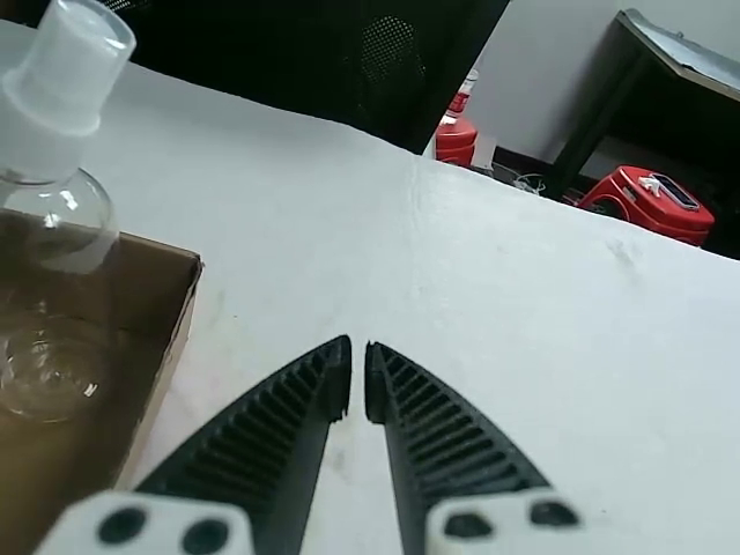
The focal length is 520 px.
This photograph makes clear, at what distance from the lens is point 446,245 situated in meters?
0.370

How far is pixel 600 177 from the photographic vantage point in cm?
210.1

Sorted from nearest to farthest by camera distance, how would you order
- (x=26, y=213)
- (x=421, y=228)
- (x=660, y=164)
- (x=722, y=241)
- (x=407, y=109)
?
(x=26, y=213)
(x=421, y=228)
(x=407, y=109)
(x=722, y=241)
(x=660, y=164)

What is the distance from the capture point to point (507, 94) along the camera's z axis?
2.019 metres

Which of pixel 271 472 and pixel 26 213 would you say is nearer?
pixel 271 472

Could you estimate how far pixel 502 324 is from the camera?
32.7 cm

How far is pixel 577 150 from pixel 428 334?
189.4 centimetres

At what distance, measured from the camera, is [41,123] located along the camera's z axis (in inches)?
5.08

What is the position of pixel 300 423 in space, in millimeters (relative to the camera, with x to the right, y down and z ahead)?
(-16, 28, 101)

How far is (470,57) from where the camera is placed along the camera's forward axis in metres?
0.492

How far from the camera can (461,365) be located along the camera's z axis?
288 millimetres

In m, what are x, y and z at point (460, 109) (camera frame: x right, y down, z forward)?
(0.198, -0.425, 1.316)

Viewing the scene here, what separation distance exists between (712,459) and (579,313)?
0.115 m

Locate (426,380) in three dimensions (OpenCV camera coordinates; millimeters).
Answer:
(10, 24, 119)

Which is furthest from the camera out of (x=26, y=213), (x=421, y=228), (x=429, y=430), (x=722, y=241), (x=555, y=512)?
(x=722, y=241)

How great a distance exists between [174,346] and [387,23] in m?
0.386

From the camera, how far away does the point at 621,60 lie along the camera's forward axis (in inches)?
73.86

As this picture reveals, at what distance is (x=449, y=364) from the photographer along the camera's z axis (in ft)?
0.938

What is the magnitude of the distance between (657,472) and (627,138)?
1.969 m

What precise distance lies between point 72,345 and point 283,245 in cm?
13.0

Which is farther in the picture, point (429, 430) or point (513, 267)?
point (513, 267)

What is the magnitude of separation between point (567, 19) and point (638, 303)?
1784 mm

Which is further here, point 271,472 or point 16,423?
point 16,423
